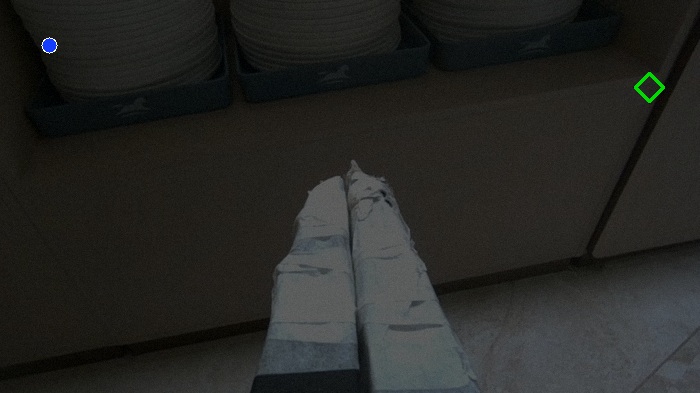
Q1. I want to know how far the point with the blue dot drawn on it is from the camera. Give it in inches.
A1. 20.9 in

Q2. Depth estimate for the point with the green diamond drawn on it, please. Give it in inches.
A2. 25.3 in

